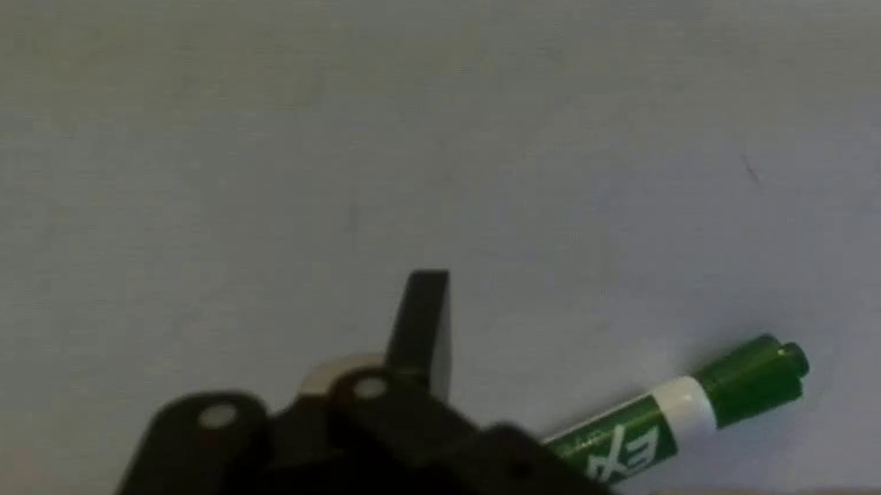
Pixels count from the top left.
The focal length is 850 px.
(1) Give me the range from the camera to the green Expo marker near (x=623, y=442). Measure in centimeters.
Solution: 21.1 centimeters
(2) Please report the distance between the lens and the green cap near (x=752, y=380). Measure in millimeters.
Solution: 218 millimeters
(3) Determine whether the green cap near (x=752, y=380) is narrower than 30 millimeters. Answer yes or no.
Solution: yes
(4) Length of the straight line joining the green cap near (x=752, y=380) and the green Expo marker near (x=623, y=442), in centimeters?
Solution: 3.7 centimeters
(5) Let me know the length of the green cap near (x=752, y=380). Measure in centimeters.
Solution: 2.9 centimeters
